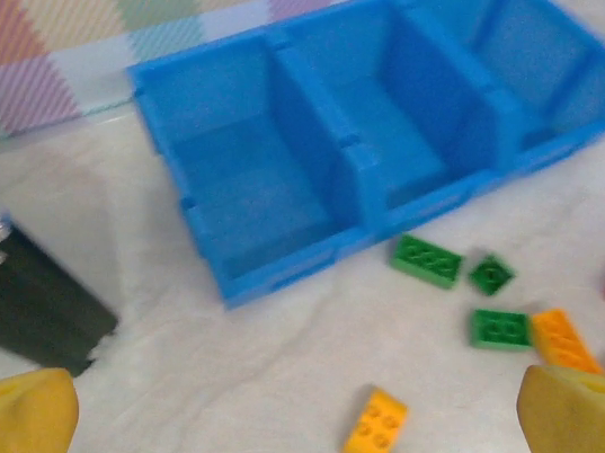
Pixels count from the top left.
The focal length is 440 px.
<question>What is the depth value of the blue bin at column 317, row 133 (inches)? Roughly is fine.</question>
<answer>Around 16 inches.</answer>
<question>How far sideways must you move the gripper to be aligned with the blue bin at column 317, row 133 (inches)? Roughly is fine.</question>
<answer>Right: 1 inch.</answer>
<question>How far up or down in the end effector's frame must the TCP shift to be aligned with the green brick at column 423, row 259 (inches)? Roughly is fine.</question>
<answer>Move 6 inches down.</answer>
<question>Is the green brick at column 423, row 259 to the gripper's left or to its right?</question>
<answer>Right.</answer>
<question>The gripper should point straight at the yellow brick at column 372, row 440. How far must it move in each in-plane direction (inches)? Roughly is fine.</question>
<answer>Right: 3 inches; down: 9 inches.</answer>
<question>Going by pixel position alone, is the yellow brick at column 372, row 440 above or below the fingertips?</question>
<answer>The yellow brick at column 372, row 440 appears below the fingertips in the photo.</answer>
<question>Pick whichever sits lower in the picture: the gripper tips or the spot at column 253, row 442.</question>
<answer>In the picture, the spot at column 253, row 442 appears lower than the gripper tips.</answer>
